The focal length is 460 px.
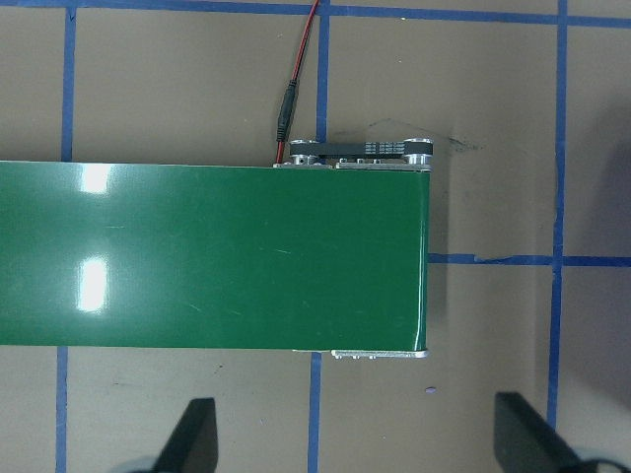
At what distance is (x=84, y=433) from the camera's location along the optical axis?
1.441 ft

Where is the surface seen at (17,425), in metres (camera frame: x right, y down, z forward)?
(-0.293, 0.185, 0.436)

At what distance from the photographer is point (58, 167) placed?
37.0cm

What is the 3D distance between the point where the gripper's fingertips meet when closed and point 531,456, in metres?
0.060

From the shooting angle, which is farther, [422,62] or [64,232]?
[422,62]

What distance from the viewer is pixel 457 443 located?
0.454 metres

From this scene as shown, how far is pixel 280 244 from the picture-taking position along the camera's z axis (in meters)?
0.376

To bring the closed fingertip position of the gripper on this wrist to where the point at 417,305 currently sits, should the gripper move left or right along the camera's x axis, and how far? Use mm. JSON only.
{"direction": "right", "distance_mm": 69}

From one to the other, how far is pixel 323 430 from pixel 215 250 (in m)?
0.213

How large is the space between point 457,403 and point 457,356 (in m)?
0.047

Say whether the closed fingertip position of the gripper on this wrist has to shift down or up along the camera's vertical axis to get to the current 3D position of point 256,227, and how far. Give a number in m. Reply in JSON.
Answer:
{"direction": "up", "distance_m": 0.065}

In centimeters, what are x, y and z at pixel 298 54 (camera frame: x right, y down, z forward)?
(-2.2, -17.4, 44.2)

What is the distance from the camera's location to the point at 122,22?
0.435m

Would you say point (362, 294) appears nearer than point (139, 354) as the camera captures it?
Yes

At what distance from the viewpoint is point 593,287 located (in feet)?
1.499

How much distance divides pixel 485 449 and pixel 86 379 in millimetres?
399

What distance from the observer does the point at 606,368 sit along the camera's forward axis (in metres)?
0.458

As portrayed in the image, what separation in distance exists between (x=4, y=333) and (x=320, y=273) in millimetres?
261

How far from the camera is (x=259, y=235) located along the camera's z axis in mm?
376

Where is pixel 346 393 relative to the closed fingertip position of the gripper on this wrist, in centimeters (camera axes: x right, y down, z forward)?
(1.4, 9.8, 28.9)

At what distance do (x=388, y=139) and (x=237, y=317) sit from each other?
8.78 inches

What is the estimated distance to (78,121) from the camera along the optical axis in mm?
434

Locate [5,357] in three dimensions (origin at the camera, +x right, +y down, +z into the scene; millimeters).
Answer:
(-303, 119, 434)

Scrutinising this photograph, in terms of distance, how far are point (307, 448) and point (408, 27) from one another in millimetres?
426

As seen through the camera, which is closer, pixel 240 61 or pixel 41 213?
pixel 41 213
